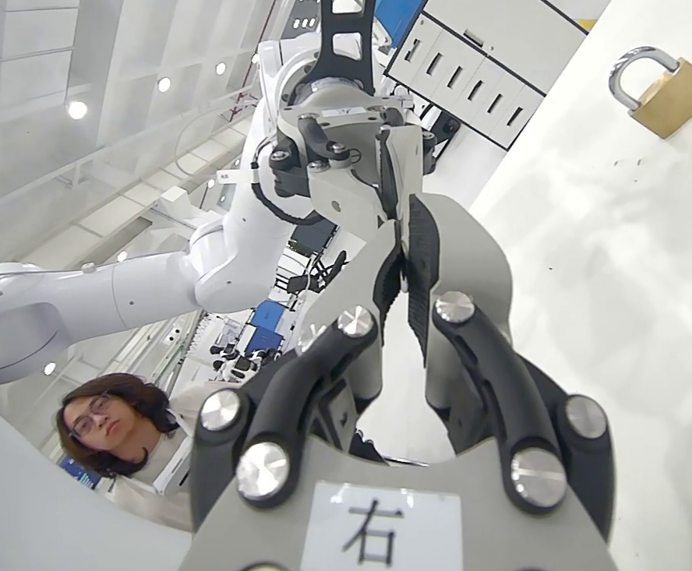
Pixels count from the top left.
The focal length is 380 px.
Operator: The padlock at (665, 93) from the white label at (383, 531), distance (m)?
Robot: I get 0.297 metres.
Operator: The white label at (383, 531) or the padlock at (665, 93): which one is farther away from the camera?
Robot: The padlock, it's more distant.
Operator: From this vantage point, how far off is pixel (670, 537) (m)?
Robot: 0.157 metres from the camera.
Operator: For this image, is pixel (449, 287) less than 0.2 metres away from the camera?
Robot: Yep
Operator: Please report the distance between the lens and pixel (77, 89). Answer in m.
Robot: About 4.594 metres.
